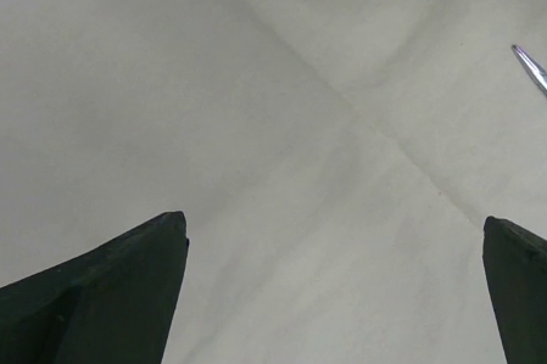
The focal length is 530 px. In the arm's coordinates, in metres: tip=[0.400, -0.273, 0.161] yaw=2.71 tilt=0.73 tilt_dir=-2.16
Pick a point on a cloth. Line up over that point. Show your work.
Cloth: pixel (117, 57)
Where the gripper would land: (300, 157)
Offset right in the image ≈ -0.090 m
Offset up in the image ≈ 0.052 m
Image right, in the arm's axes = (cos(yaw), sin(yaw)) = (cos(2.71), sin(2.71)) = (-0.908, 0.418)
Image up, in the arm's axes = (-sin(yaw), cos(yaw)) = (-0.418, -0.908)
Move = offset right × image right + offset up × image up = -0.090 × (-0.908, 0.418) + 0.052 × (-0.418, -0.908) = (0.060, -0.085) m
Target = tip + move = (0.400, -0.273) + (0.060, -0.085) = (0.460, -0.358) m
Length of the move = √(0.060² + (-0.085)²) = 0.104 m
Lined up already (within 0.02 m)? 0.104 ≥ 0.02, so no
